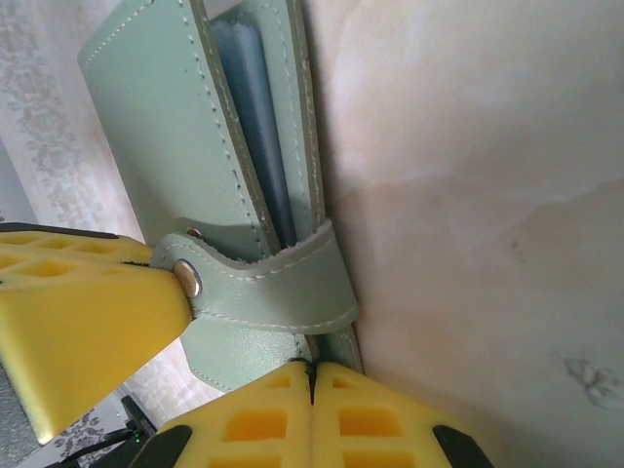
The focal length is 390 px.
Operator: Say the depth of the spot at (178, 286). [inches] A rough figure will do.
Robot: Estimated at 4 in.
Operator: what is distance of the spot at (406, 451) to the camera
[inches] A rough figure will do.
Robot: 2 in or so.
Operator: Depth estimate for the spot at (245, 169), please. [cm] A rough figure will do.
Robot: 7 cm or so.
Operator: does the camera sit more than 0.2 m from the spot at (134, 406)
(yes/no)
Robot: Yes.
